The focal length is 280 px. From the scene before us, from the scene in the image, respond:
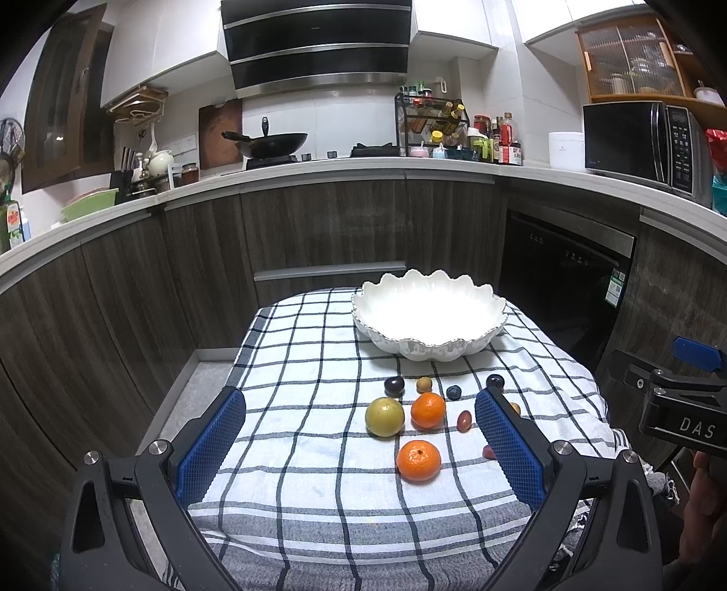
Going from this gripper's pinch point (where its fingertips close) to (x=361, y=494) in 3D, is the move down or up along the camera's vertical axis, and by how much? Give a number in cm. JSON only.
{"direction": "down", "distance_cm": 15.6}

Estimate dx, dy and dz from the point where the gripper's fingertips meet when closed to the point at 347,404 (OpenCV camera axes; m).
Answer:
(-0.016, 0.095, 0.238)

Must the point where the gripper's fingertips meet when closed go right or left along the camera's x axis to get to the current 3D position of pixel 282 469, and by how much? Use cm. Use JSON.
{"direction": "left", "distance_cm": 8.7}

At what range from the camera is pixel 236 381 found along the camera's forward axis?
1.322 feet

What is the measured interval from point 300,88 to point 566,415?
5.419 ft

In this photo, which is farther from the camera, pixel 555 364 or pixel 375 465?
pixel 555 364

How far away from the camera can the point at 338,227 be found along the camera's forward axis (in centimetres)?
96.6

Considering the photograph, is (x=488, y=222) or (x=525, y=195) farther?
(x=488, y=222)

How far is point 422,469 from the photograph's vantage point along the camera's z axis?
0.788 ft

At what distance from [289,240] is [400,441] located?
839 millimetres

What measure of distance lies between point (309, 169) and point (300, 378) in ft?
2.339

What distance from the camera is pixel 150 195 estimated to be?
112.5 centimetres

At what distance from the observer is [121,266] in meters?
0.659

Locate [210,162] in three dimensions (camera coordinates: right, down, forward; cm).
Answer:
(-82.6, -81.3, 123.0)

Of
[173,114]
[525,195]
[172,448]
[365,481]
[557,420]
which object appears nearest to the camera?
[172,448]

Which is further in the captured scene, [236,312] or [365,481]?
[236,312]

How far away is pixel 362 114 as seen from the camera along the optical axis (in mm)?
1216

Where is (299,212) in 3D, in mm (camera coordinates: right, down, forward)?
(-210, -343, 928)

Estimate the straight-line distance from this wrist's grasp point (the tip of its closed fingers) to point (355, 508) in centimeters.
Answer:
19.0

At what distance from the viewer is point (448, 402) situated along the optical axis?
0.358 metres

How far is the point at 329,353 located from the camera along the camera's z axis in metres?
0.474

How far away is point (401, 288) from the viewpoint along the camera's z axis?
0.602 meters

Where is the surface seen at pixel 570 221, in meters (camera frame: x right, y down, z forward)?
(0.585, -0.245, 0.583)

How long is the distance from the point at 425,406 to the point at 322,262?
0.799m

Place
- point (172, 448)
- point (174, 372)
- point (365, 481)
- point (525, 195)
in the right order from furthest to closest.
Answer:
point (174, 372), point (525, 195), point (365, 481), point (172, 448)

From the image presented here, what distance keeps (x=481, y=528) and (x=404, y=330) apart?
0.376m

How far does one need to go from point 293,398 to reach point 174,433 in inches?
32.20
